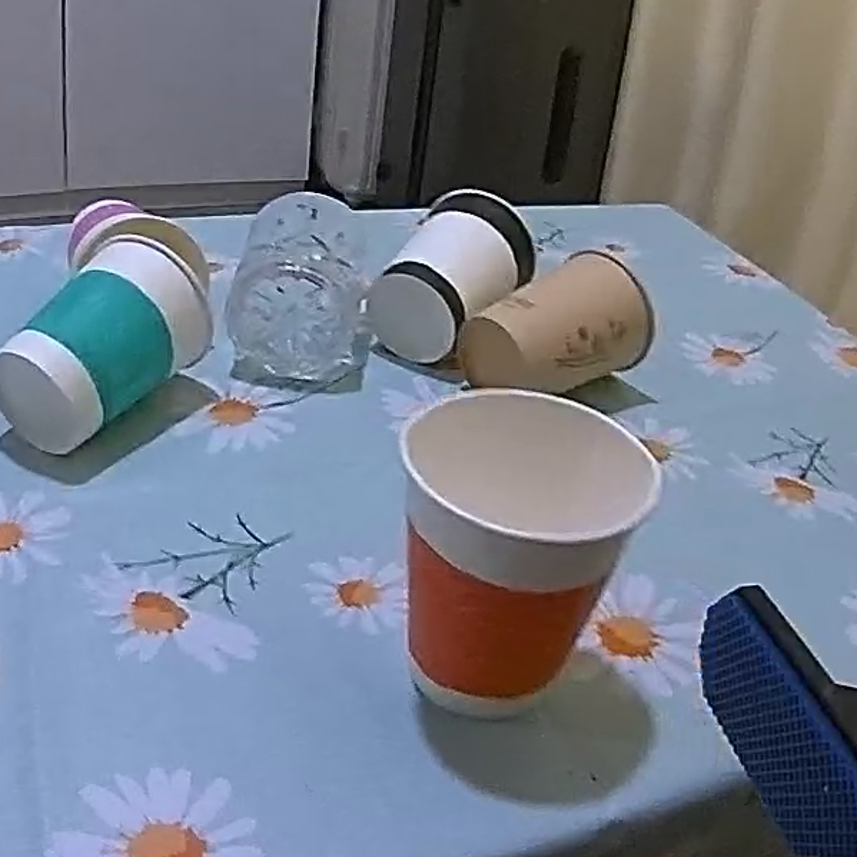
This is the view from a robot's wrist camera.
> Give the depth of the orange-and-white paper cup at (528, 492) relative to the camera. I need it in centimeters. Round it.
Approx. 28 cm
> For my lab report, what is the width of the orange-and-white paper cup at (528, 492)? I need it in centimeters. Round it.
Approx. 6 cm
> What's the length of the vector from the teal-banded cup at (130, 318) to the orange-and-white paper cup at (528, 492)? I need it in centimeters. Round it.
Approx. 19 cm
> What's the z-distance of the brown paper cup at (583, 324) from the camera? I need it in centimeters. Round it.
Approx. 43 cm
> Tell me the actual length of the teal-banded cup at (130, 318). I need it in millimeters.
Approx. 110 mm
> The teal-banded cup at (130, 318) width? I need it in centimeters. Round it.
Approx. 6 cm
